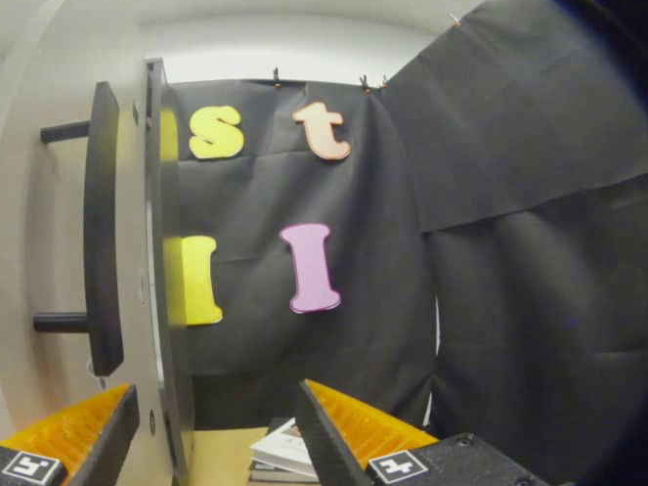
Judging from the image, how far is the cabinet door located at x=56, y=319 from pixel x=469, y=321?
About 1.00 meters, straight-line.
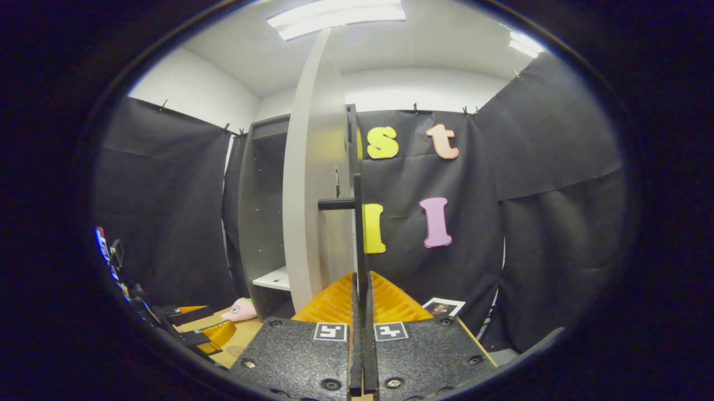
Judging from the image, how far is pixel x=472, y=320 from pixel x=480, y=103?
About 1.75 meters, straight-line.
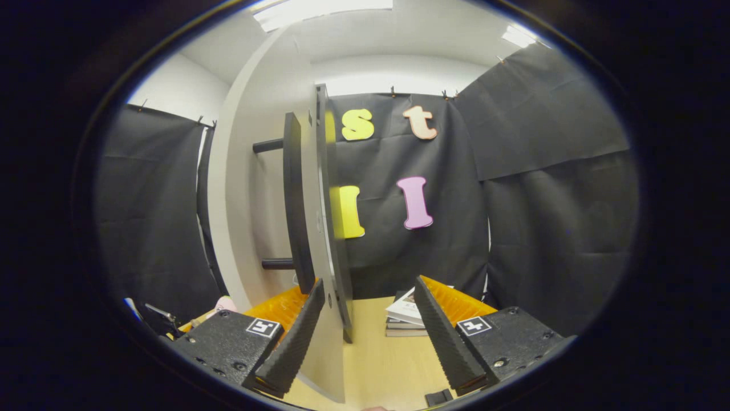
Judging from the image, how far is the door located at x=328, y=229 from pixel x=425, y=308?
About 0.35 meters, straight-line.
